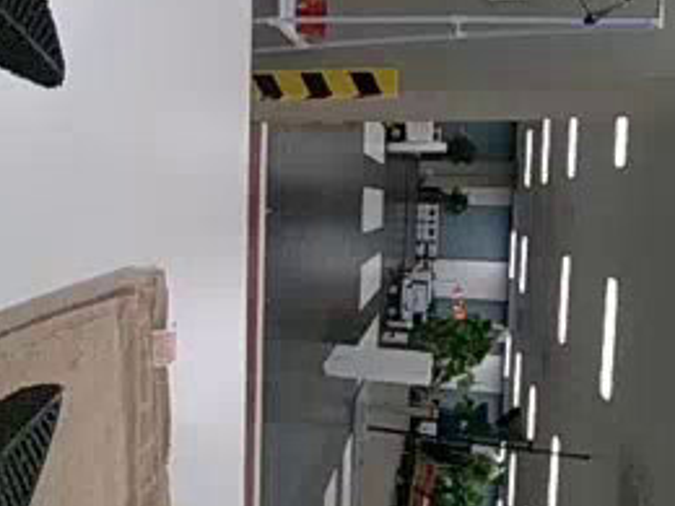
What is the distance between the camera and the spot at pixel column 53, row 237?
The z-distance from the camera to the spot at pixel column 53, row 237 is 287 mm.
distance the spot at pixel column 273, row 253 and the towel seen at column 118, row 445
A straight line from the spot at pixel column 273, row 253 to the towel seen at column 118, row 445 would be 3111 mm long.
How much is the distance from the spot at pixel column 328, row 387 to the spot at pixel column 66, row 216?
The real-world distance between the spot at pixel column 328, row 387 and the spot at pixel column 66, row 216 is approximately 4990 mm.
